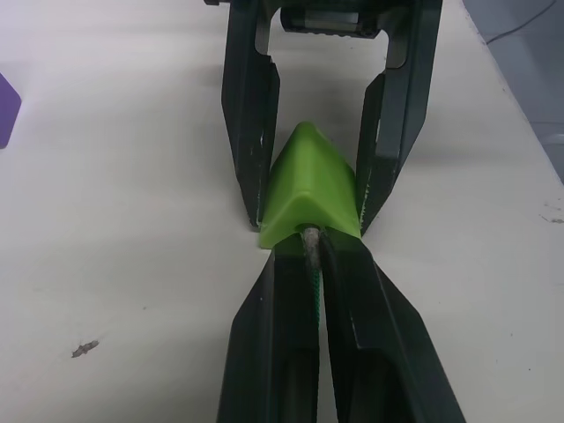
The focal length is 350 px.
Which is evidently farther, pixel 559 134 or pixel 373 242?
pixel 559 134

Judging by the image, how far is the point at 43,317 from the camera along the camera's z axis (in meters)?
0.100

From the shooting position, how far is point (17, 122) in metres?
0.142

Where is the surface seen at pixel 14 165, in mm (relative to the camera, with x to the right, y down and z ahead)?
(-101, -17, 130)

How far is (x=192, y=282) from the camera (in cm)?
10.3

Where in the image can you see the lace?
(316,301)

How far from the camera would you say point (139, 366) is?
9.2 centimetres

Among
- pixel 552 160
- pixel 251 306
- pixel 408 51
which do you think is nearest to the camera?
pixel 251 306

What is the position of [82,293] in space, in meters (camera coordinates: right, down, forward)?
(-0.060, 0.025, 0.103)

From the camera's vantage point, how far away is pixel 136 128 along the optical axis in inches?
5.37

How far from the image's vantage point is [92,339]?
0.315ft

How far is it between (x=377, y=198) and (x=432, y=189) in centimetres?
3.3

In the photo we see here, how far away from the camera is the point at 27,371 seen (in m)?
0.092

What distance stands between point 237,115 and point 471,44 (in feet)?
0.441

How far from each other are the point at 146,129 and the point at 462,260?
0.122 meters

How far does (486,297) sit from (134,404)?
0.101 metres

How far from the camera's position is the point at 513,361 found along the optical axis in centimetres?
9.1

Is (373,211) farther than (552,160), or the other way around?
(552,160)
